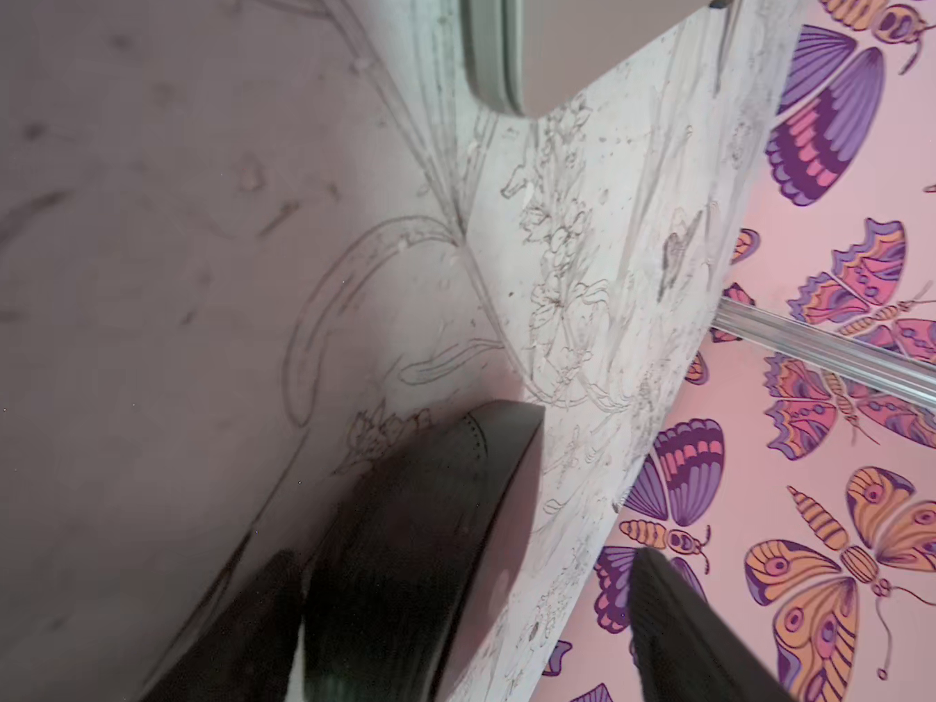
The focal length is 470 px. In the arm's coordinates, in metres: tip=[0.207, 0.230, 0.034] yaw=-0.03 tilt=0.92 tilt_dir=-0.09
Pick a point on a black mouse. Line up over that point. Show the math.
Black mouse: pixel (423, 552)
Spot straight below the gripper: (364, 496)
Gap right in the picture ≈ -0.006 m, ignoring height (the point only appears right of the landing spot because of the viewpoint)
Gap up in the picture ≈ 0.009 m, ignoring height (the point only appears below the landing spot because of the viewpoint)
Picture right, in the arm's axes = (cos(yaw), sin(yaw)) = (cos(-0.03), sin(-0.03)) = (1.000, -0.030)
Picture up, in the arm's axes = (-sin(yaw), cos(yaw)) = (0.030, 1.000)
Move = gap right · picture right + gap up · picture up = -0.006 · (1.000, -0.030) + 0.009 · (0.030, 1.000) = (-0.006, 0.009) m
Goal = tip + move = (0.207, 0.230) + (-0.006, 0.009) = (0.201, 0.239) m
Length of the move = √((-0.006)² + 0.009²) = 0.011 m
Lined up already (within 0.02 m)? 0.011 < 0.02, so yes
